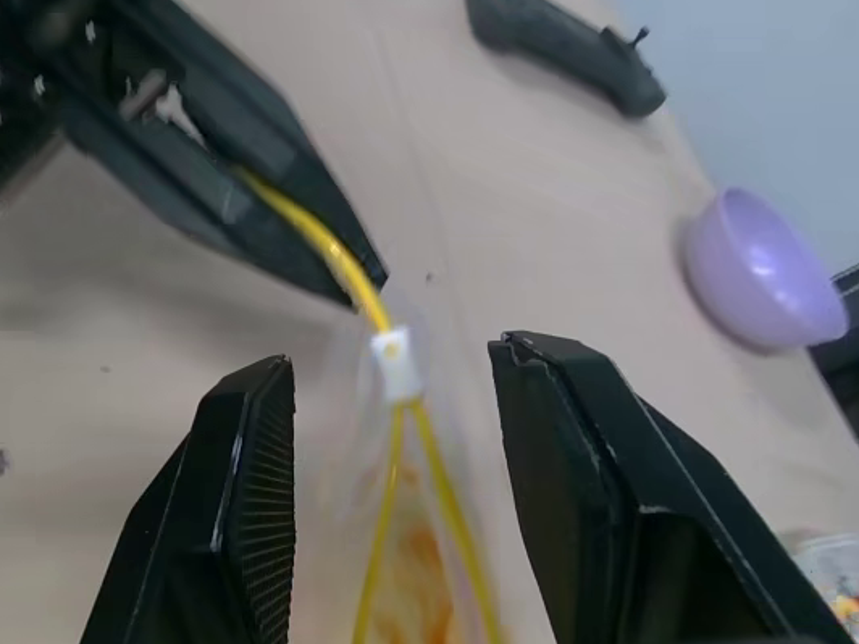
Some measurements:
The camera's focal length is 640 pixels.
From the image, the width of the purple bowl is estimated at 11.8 cm.
